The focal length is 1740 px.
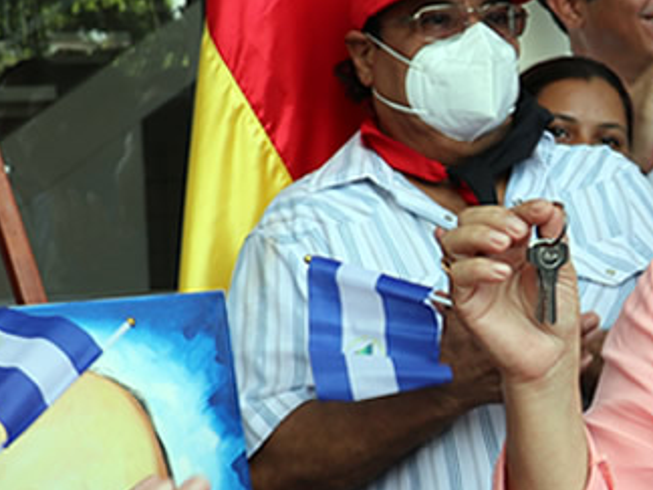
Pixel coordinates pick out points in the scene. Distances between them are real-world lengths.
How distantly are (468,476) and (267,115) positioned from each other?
33.3 inches

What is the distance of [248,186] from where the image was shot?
3.03 m

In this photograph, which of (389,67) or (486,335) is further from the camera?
(389,67)

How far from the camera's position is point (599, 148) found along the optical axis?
9.25 ft

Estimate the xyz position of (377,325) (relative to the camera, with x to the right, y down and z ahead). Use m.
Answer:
(0.07, 0.11, 2.41)

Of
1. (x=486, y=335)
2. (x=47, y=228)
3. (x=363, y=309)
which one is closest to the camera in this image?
(x=486, y=335)

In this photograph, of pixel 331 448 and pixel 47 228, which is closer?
pixel 331 448

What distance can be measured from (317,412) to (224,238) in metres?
0.63

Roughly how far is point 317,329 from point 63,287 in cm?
110

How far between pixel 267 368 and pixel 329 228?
0.23 m

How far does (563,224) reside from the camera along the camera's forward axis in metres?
1.69

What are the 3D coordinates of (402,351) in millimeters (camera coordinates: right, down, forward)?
(104, 146, 2397)

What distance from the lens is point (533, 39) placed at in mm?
3585

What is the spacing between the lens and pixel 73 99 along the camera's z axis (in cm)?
345

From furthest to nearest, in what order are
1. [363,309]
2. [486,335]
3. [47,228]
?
1. [47,228]
2. [363,309]
3. [486,335]

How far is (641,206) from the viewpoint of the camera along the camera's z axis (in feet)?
8.92

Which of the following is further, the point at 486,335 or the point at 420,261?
the point at 420,261

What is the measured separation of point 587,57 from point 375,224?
1.00 metres

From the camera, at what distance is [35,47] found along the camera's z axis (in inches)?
134

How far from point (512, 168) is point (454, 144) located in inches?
4.0

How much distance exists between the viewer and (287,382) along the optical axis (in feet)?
8.27

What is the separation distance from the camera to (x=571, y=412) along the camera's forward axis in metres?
1.65

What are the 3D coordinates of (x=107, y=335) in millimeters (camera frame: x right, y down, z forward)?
(-299, 124, 2387)
